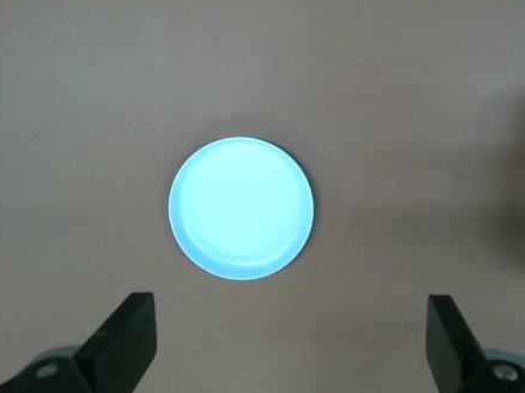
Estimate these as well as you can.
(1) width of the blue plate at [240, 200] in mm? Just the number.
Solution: 186
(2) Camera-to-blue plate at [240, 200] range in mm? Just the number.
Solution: 605
